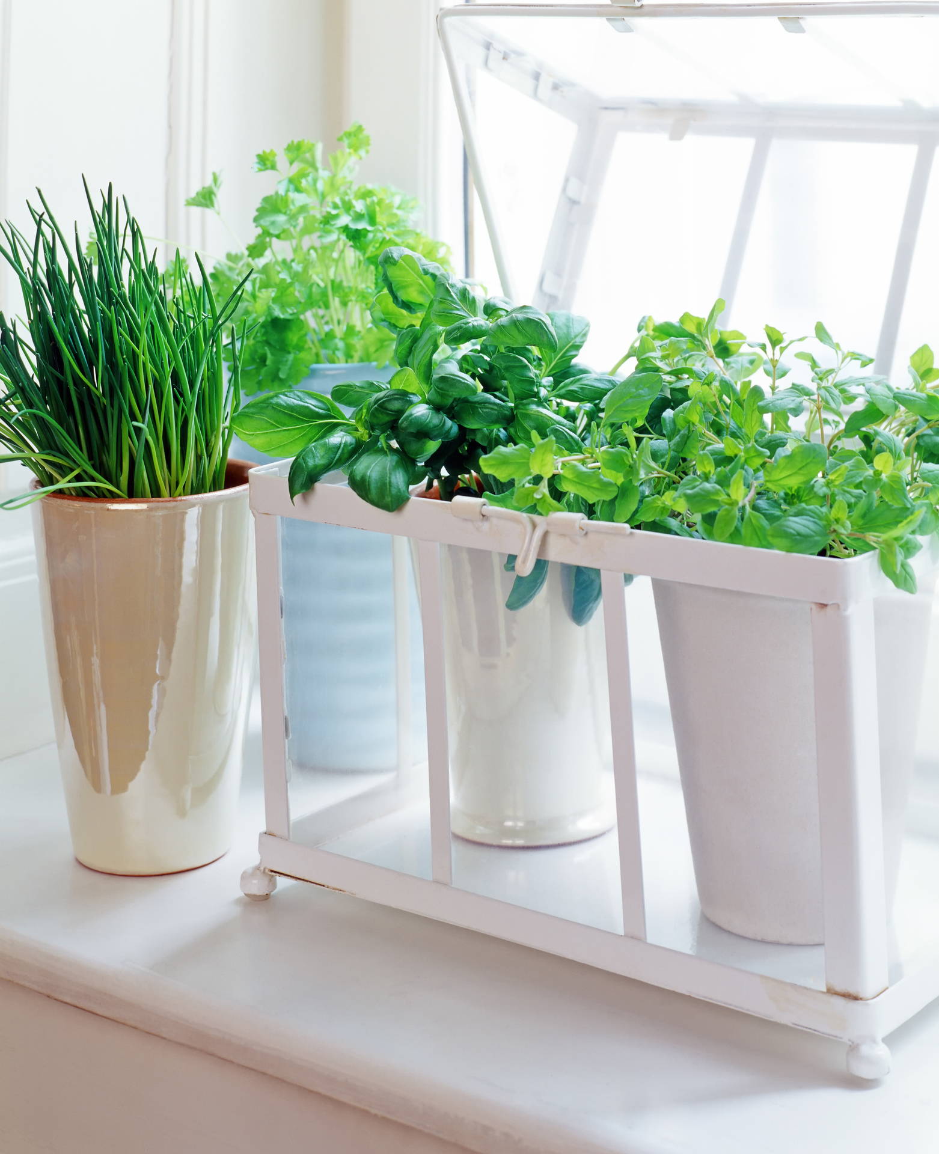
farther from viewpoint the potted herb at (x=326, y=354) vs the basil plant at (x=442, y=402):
potted herb
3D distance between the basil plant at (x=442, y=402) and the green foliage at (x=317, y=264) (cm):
26
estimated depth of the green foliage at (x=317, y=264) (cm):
107
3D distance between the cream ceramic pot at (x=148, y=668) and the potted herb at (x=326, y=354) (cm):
23
